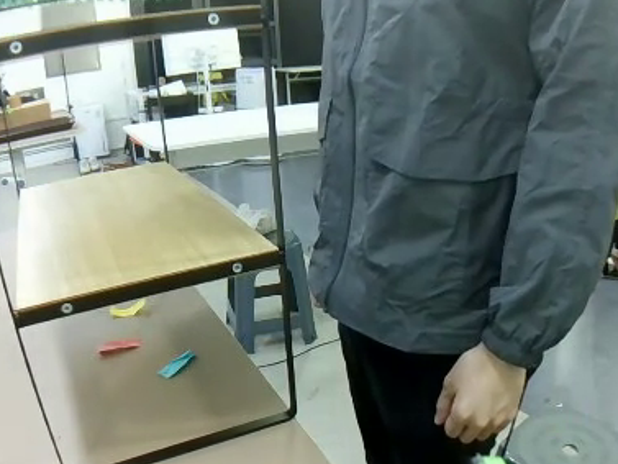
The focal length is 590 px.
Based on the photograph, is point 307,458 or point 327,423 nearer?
point 307,458

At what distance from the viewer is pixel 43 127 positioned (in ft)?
7.466

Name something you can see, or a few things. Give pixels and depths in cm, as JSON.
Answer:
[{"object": "person", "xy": [469, 148], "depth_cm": 57.5}]

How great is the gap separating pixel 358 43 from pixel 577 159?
297 mm

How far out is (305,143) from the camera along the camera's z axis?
7.454 ft

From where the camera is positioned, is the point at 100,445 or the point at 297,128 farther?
the point at 297,128

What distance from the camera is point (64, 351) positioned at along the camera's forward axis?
630 mm

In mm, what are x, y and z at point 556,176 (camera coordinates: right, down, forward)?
(219, -54, 492)

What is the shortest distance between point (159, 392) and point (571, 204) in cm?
42.5

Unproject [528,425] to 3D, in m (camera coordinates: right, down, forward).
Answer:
(0.459, 0.388, 1.116)

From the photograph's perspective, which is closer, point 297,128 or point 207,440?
point 207,440

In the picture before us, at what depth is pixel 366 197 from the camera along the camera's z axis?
68.2 centimetres

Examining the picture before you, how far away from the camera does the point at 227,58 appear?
5.539 m

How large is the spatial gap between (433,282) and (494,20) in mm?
285

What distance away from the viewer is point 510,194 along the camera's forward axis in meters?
0.588

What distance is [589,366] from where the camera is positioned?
6.499 ft

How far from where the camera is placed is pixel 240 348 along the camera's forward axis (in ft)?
2.054

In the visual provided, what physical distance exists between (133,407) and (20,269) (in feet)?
0.584
